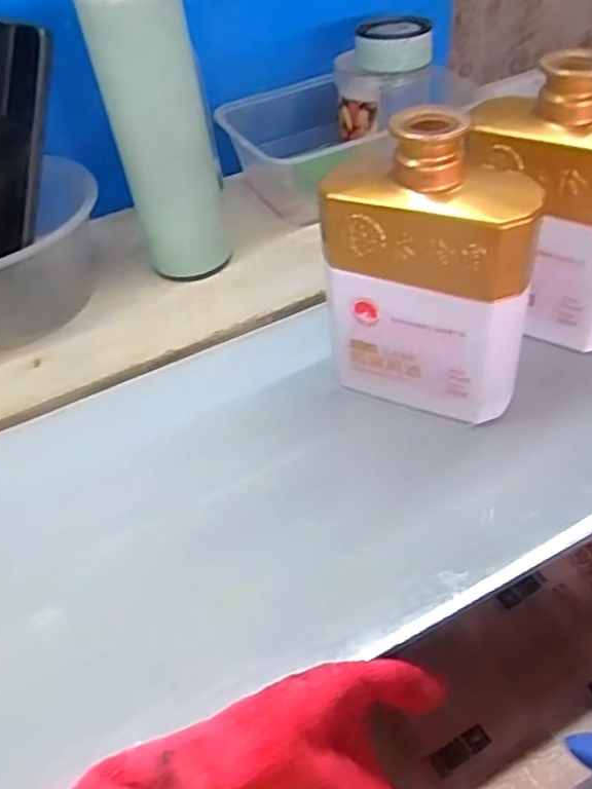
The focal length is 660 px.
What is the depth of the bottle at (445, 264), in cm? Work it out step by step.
Edge pixels: (434, 106), (434, 414)
Real size ≈ 16.9 cm
Apparent size = 414 − 106 = 308 px
Distance from the camera = focal length × real size ÷ apparent size = 660 × 16.9 ÷ 308 = 36.2 cm
